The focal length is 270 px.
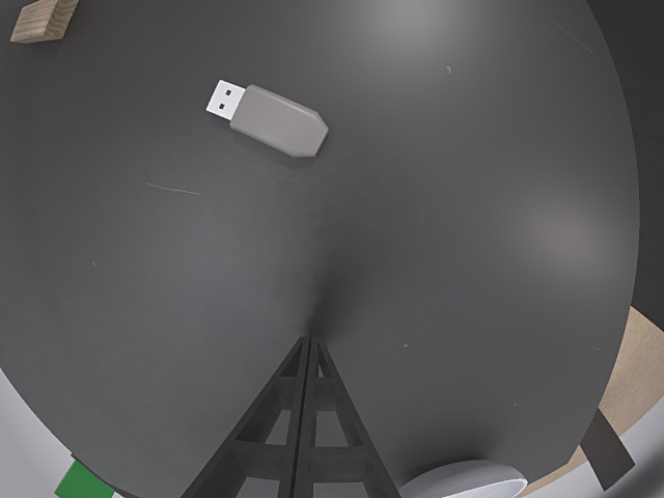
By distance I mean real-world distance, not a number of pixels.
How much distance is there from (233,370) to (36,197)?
177mm

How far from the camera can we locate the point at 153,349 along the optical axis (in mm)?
128

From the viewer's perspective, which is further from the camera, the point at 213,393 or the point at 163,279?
the point at 213,393

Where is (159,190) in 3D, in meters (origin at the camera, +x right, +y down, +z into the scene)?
(-0.073, -0.025, 0.097)

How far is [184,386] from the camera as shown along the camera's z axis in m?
0.137

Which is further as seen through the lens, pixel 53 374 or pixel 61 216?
pixel 53 374

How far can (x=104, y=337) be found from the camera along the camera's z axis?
5.18 inches

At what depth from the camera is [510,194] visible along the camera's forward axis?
0.294 feet

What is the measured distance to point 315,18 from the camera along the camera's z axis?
7.2 cm

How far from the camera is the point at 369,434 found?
141 millimetres

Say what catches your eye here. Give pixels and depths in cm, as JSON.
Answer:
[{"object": "USB stick", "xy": [270, 118], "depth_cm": 7.9}, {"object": "bowl", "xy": [467, 480], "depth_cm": 11.8}]

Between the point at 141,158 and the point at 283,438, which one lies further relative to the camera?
the point at 283,438

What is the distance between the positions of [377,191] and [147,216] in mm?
98

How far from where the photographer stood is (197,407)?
0.144m

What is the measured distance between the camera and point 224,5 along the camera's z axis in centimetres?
7.0

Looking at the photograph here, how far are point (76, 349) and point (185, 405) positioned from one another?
0.116 metres

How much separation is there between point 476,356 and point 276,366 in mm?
101

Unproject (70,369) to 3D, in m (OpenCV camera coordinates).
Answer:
(-0.259, 0.120, 0.159)
